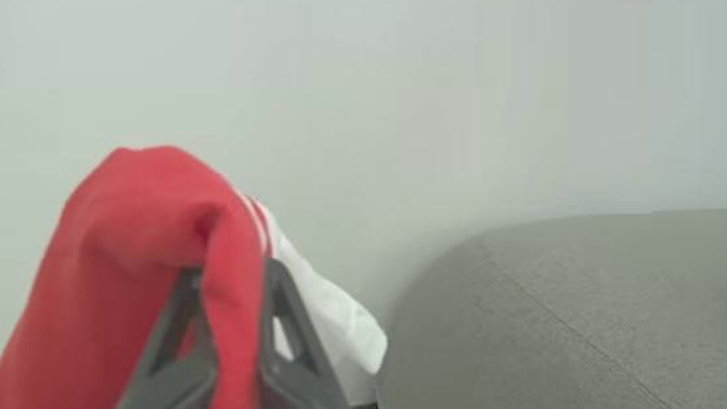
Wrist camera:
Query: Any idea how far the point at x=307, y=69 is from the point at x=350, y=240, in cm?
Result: 19 centimetres
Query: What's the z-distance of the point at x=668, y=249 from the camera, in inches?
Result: 27 inches
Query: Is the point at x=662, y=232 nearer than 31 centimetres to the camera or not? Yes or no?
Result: no
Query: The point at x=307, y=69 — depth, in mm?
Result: 562 millimetres
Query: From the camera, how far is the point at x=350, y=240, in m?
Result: 0.67 metres
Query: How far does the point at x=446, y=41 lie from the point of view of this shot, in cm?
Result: 62 centimetres
